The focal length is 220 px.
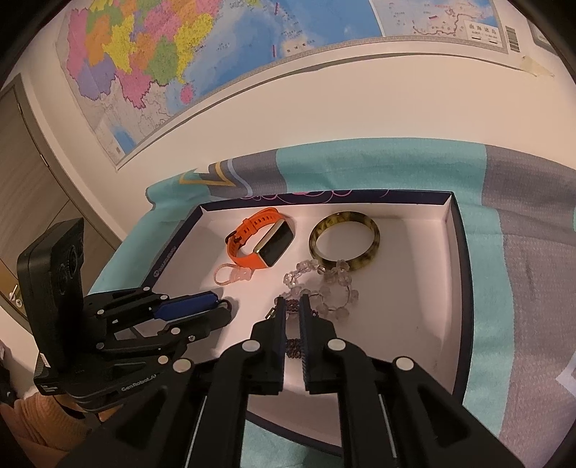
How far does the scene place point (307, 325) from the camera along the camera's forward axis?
9.2cm

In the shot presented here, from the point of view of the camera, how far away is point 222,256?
0.772 ft

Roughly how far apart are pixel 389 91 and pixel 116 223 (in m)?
1.50

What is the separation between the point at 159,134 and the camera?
33.8 cm

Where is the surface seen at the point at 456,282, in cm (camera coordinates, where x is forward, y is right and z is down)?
(11.7, 11.3, 2.3)

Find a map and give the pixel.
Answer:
(216, 54)

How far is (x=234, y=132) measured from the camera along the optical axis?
28.4 centimetres

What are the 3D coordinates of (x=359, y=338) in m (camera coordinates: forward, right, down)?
(0.131, 0.046, 0.059)

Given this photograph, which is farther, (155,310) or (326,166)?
(326,166)

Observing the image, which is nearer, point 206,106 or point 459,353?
point 459,353

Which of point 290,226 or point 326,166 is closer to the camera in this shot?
point 290,226

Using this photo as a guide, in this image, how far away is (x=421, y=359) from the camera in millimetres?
106

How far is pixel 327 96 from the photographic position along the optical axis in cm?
19.6

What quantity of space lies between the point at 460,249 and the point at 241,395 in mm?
151

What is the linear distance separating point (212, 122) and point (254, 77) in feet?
0.36

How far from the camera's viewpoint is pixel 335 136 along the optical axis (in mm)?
232

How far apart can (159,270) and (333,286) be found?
0.20 metres

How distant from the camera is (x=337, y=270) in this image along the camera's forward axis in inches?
6.23
